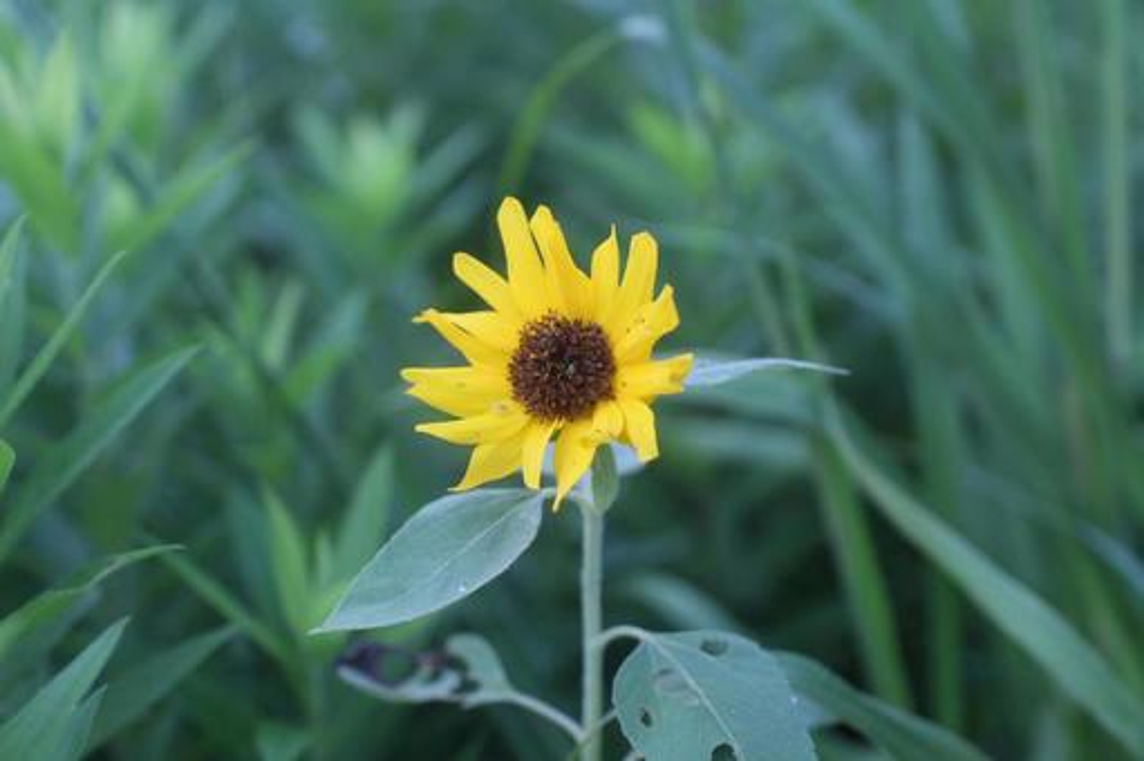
How broad is the flower disc florets near column 563, row 368? A rough figure will do.
0.03 m
What's the spatial distance between the large green leaf near column 439, row 558 and the flower disc florets near column 563, row 368? A rough figure will do.
0.06 m
Find the depth of the yellow petal near column 522, row 260. A rough figure will do.
0.56 m
Estimate depth: the large green leaf near column 439, row 558. A rough figure will do.
0.55 m
